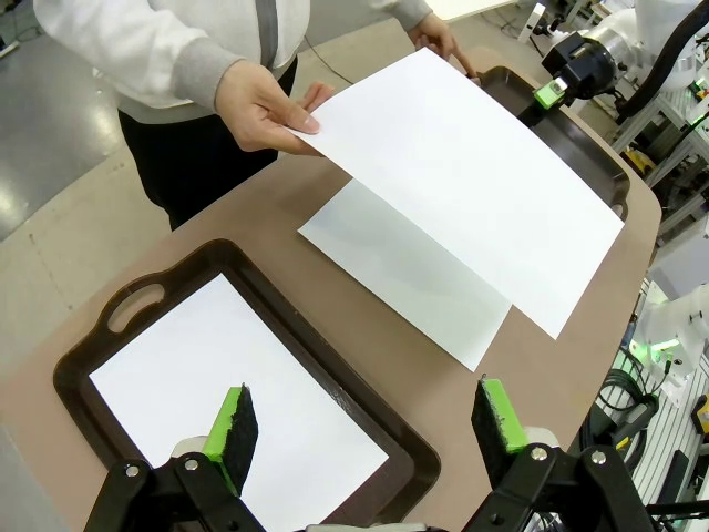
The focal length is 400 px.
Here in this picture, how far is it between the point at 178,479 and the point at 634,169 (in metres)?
2.41

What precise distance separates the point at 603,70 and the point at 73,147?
202.5 cm

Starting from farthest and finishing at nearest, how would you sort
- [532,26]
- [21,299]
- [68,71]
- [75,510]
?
[68,71], [21,299], [532,26], [75,510]

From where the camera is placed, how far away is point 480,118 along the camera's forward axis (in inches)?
15.97

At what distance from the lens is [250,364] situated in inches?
17.40

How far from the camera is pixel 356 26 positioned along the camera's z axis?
2197 millimetres

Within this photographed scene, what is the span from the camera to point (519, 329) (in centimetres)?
53.5

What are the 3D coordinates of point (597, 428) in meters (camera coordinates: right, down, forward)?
(0.474, 0.305, 0.638)

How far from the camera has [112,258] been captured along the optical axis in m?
1.36

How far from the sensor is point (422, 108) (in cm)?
39.6

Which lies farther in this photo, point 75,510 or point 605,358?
point 605,358

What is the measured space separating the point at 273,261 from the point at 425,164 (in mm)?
237

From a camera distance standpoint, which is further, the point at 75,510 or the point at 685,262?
the point at 685,262

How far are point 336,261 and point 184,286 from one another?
19.7 centimetres

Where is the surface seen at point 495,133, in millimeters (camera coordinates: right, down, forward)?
(155, -150, 402)

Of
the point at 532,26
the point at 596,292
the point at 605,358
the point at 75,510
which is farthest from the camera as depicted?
the point at 596,292

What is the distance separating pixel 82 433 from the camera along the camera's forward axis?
0.35m

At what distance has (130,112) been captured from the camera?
53.7cm

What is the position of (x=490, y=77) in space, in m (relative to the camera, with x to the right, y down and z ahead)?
(0.287, -0.410, 0.744)

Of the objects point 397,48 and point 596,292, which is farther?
point 397,48

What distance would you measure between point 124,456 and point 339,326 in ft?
0.99

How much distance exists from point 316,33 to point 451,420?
2.29m

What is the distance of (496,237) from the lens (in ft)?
1.16
